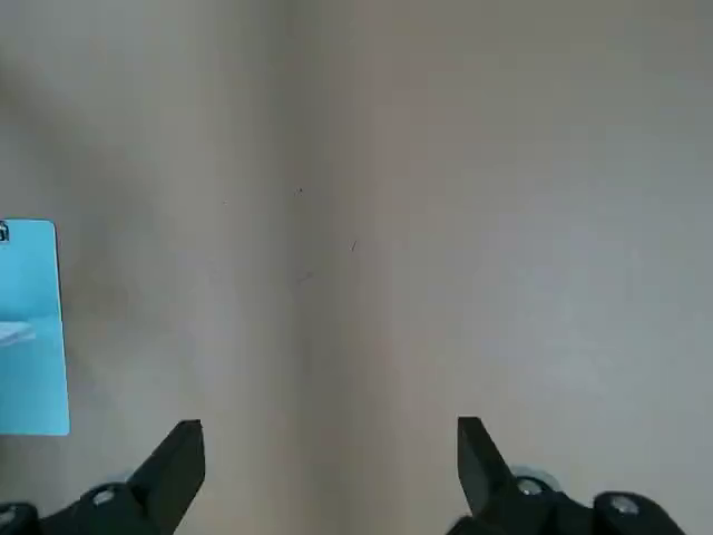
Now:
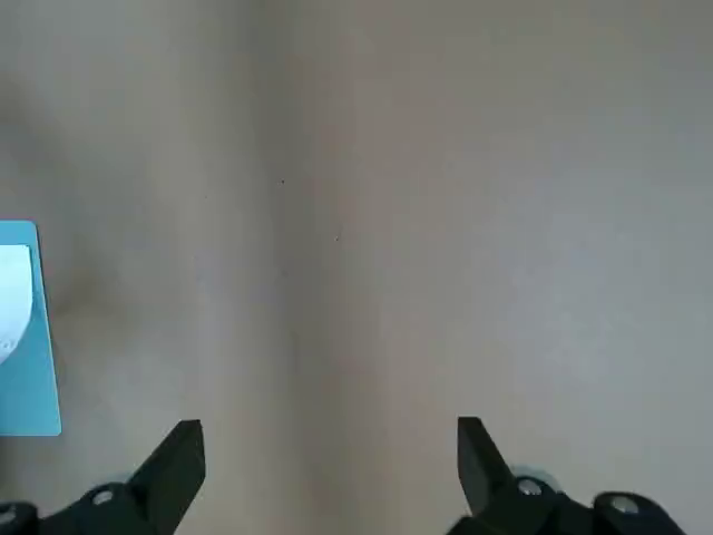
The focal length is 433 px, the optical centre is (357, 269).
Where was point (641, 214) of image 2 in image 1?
[652, 232]
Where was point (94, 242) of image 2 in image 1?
[110, 242]
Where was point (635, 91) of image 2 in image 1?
[649, 112]
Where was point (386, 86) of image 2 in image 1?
[406, 99]
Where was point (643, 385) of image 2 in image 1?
[651, 401]
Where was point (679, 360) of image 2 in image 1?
[687, 378]
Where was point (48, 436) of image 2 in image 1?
[55, 435]
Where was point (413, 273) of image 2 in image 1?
[427, 283]
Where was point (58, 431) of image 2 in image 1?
[66, 431]
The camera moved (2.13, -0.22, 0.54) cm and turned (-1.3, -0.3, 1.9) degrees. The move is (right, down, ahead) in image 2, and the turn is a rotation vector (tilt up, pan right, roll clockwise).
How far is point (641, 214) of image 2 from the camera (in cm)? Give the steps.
Same point in image 1: (652, 232)
Lens distortion: small
Without the rotation = (652, 232) rotated by (1.3, 0.3, -1.9) degrees = (655, 212)
Parallax in x = 655 - 641 = 14 px
Pixels from centre = 655 - 357 = 298 px
Depth = (focal length * move right - pixels from centre * move ahead) / parallax = (433 * 2.13 - 298 * 0.54) / 14 = (922.29 - 160.92) / 14 = 761.37 / 14 = 54.4 cm
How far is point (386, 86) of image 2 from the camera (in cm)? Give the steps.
Same point in image 1: (406, 99)
Lens distortion: small
Without the rotation = (406, 99) rotated by (1.3, 0.3, -1.9) degrees = (403, 86)
Parallax in x = 403 - 386 = 17 px
Pixels from centre = 403 - 357 = 46 px
Depth = (focal length * move right - pixels from centre * move ahead) / parallax = (433 * 2.13 - 46 * 0.54) / 17 = (922.29 - 24.84) / 17 = 897.45 / 17 = 52.8 cm
